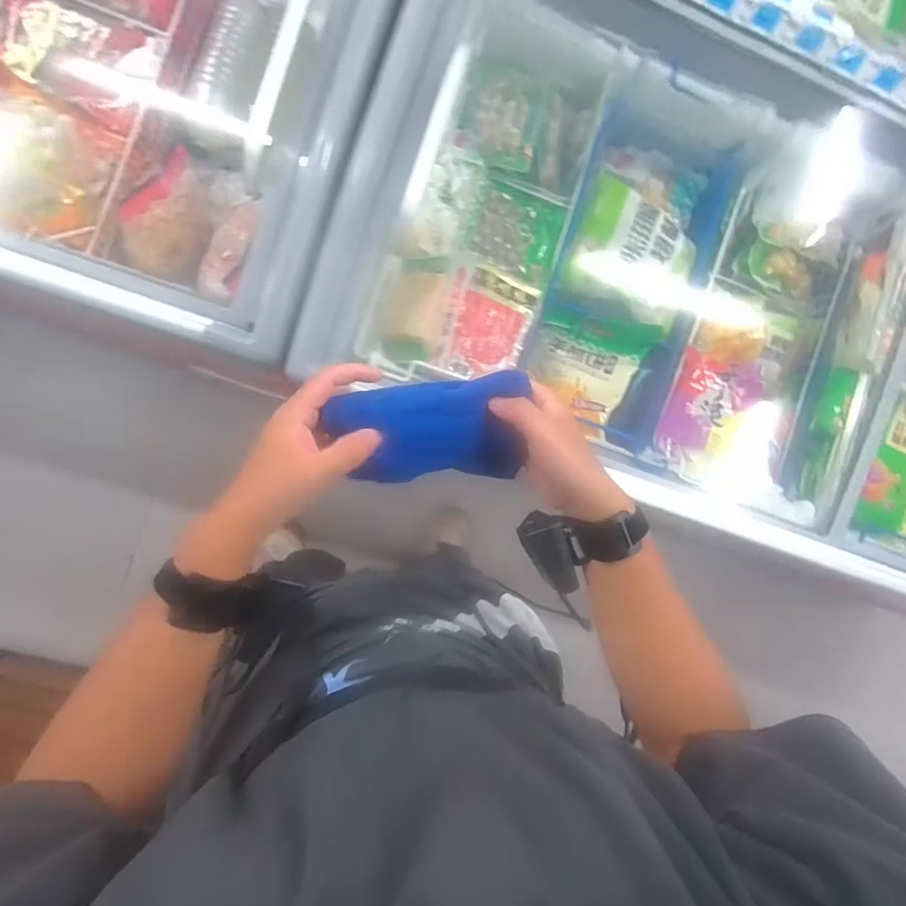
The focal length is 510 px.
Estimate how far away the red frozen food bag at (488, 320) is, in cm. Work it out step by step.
Endpoints: (490, 266), (467, 376)
Actual size ~ 19.0 cm
Size in pixels = sqrt((490 - 467)**2 + (376 - 266)**2) = 112 px
Depth = focal length * actual size / size in pixels = 510 * 19.0 / 112 = 86.5 cm
